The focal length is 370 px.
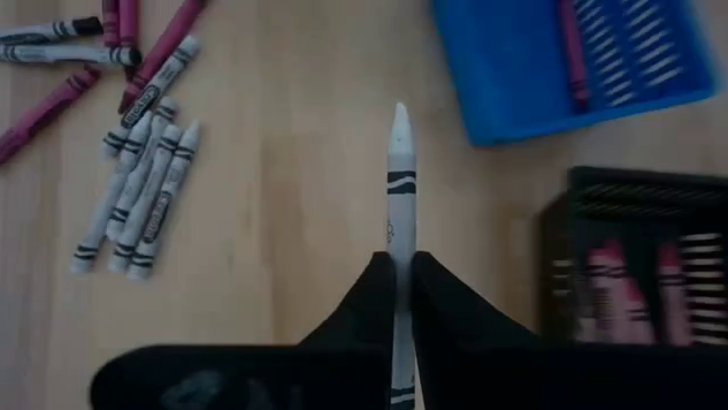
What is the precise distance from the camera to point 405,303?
93 mm

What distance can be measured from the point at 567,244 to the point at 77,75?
270 mm

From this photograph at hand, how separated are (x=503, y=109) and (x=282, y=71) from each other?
0.136 meters

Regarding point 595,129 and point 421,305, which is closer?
point 421,305

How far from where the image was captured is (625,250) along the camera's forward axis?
21.6 cm

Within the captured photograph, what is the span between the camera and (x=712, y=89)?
17.2 cm

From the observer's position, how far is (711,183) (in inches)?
6.84

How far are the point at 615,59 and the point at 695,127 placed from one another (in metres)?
0.080

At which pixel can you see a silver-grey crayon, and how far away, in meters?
(400, 181), 0.097 meters

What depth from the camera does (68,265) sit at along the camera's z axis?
0.645 ft

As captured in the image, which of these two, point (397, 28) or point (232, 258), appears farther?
point (397, 28)

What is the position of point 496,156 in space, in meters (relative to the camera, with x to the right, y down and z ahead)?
(0.080, -0.029, 0.223)

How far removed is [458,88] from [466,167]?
0.150 feet

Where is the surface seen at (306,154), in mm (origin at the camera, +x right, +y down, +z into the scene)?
(-33, -29, 216)

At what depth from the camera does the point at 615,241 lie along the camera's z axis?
8.50 inches

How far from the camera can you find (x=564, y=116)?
229 mm

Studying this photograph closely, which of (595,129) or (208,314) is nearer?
(208,314)

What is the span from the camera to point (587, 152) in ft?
0.748

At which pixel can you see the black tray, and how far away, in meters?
(641, 309), 0.207 meters
